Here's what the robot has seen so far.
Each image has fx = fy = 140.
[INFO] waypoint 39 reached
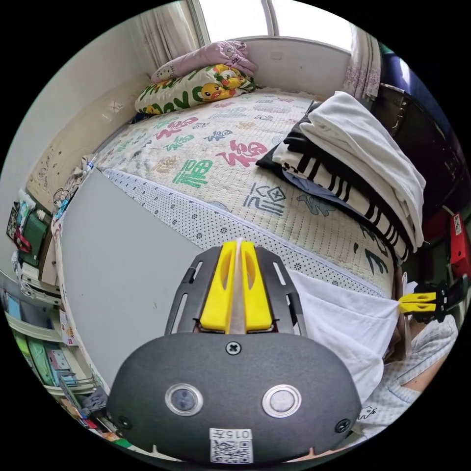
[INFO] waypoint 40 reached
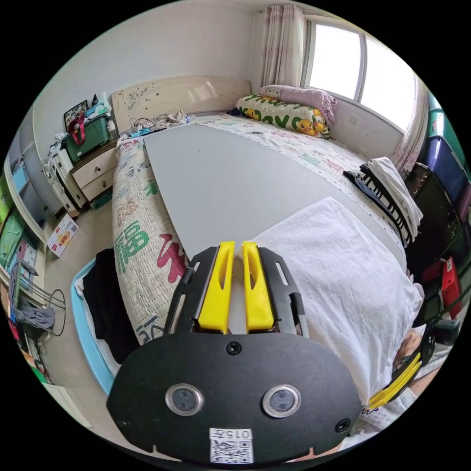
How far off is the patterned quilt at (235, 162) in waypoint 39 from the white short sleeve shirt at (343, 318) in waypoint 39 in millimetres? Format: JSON {"value_mm": 505}
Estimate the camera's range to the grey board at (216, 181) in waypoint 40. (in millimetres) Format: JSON {"value_mm": 432}
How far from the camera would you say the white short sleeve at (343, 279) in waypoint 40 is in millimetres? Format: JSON {"value_mm": 239}
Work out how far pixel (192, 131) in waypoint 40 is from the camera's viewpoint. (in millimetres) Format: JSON {"value_mm": 942}
